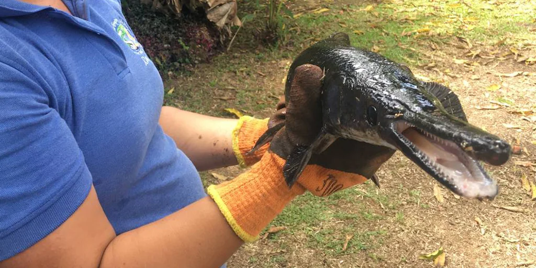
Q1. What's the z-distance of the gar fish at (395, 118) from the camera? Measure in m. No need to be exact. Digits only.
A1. 0.93

